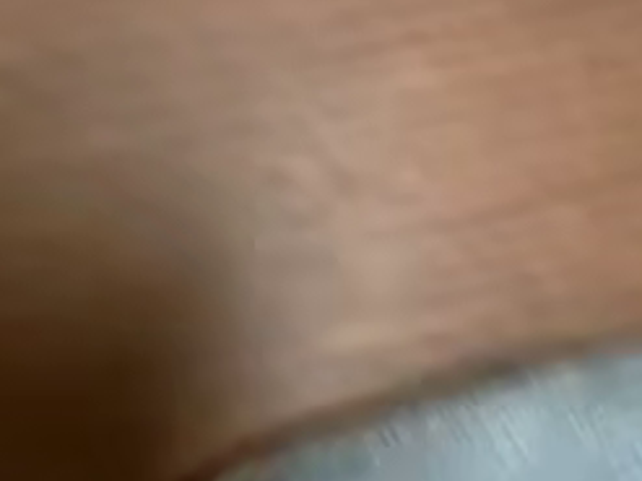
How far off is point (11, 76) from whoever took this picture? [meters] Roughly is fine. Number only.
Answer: 0.11
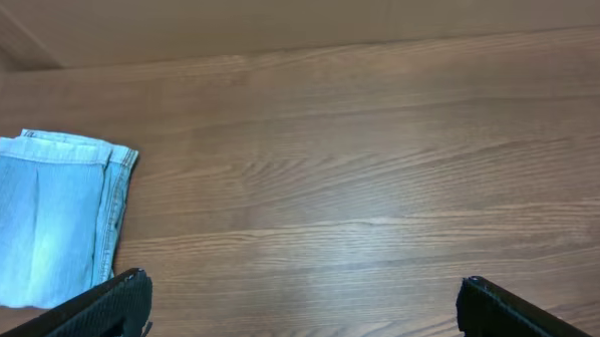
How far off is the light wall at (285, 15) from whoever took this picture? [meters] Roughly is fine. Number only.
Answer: 0.61
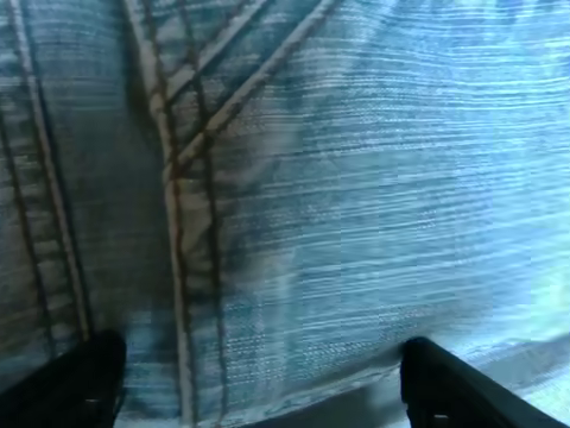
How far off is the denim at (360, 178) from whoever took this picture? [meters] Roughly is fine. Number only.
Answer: 0.10
